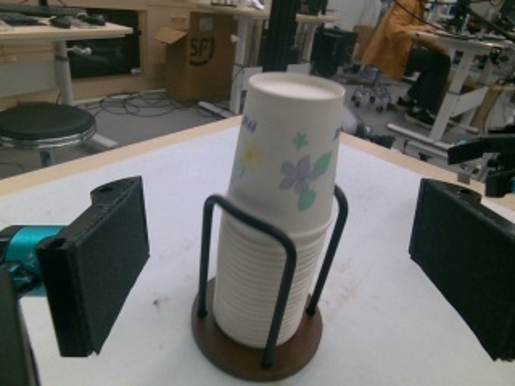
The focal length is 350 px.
I want the one farther from the camera, the holder or the top cup.

the holder

What does the top cup measure across?

2.2 in

Can you estimate how long the top cup is?

3.4 in

Measure how far the top cup at (282, 184) and the holder at (232, 357) are from each other.

5.6 in

